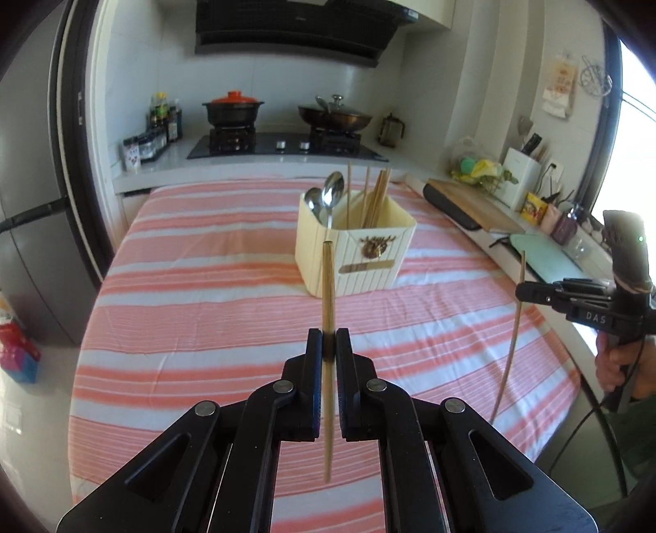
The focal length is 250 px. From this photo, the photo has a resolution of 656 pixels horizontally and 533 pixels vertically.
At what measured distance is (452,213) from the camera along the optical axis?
2.231 ft

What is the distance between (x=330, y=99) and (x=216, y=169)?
2.703 ft

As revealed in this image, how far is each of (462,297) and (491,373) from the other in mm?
169

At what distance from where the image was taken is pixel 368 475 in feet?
0.656

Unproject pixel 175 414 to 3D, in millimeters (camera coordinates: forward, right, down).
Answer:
(215, -170, 161)

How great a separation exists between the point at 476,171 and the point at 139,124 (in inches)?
54.12

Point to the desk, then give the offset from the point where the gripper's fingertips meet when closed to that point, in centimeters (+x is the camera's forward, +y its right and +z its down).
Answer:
[184,320], offset (18.6, -20.1, 3.5)

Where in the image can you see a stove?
(283, 141)

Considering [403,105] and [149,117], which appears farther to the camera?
[403,105]

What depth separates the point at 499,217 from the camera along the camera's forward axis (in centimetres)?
64.0

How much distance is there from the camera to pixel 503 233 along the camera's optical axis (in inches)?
22.46

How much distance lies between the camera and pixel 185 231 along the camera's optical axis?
1.555 feet

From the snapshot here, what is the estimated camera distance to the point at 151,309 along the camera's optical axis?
315 millimetres

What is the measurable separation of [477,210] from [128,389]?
2.863ft

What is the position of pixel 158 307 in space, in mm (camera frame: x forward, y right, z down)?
(320, -254, 55)

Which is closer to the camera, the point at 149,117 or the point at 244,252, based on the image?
the point at 244,252

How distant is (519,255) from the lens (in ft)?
1.631

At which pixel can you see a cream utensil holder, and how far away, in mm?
[356, 254], 352 mm

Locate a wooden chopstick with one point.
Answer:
(328, 287)

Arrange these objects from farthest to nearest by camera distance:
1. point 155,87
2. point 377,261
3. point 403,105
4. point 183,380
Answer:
point 403,105, point 155,87, point 377,261, point 183,380

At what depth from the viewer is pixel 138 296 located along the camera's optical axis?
32.6cm
